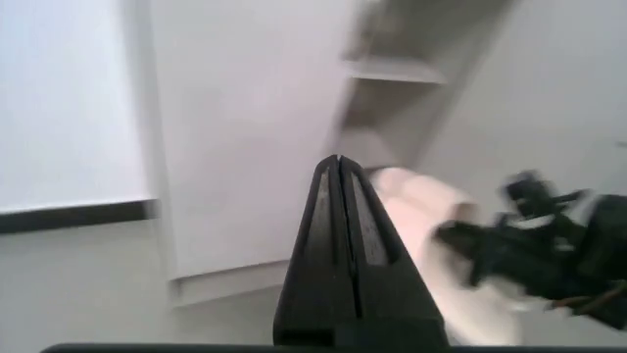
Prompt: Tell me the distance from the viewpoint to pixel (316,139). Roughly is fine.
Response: Roughly 0.35 m.

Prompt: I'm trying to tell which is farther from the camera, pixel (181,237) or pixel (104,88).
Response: Pixel (104,88).

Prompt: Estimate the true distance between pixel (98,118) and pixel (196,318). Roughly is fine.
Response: Roughly 0.33 m.

